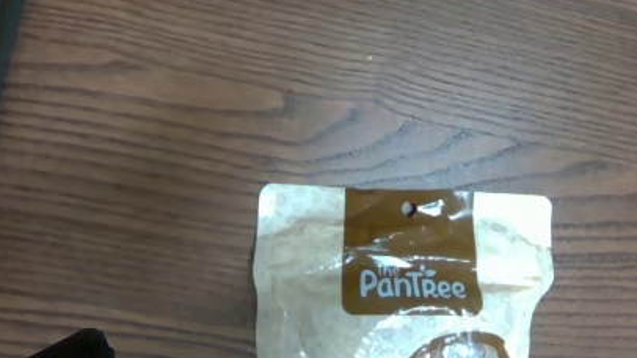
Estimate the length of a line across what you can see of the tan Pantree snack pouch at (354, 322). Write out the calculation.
Physical size ≈ 14.0 cm
Edge pixels: (258, 322), (529, 322)
Apparent size = 529 − 258 = 271 px
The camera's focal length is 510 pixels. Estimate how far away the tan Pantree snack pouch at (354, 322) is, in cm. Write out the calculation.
Distance from the camera = focal length × physical size ÷ apparent size = 510 × 14.0 ÷ 271 = 26.3 cm
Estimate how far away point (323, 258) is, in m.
0.249
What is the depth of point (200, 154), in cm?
25.8
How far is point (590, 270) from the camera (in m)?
0.289
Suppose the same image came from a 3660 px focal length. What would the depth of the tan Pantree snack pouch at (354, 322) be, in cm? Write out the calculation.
Distance from the camera = focal length × physical size ÷ apparent size = 3660 × 14.0 ÷ 271 = 189.1 cm
